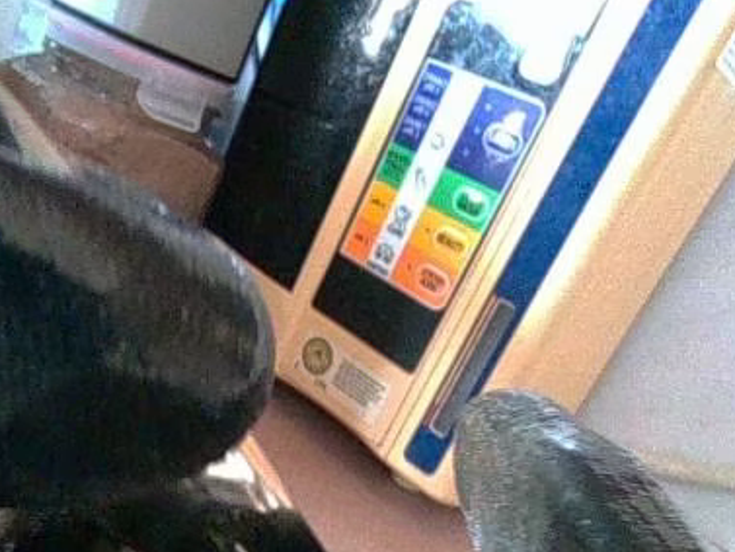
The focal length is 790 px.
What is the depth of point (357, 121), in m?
0.388
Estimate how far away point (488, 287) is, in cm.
34.2
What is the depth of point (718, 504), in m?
0.423
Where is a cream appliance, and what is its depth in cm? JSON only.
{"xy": [581, 78], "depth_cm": 31.6}
